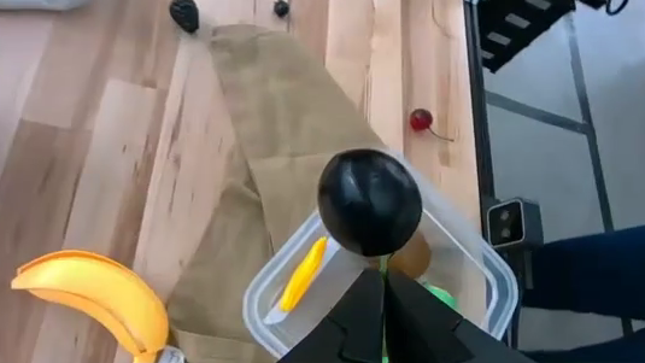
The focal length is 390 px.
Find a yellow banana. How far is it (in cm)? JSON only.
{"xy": [74, 277], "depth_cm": 23.5}
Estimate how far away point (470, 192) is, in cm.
42.6
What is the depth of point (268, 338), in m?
0.231
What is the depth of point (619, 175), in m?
2.142
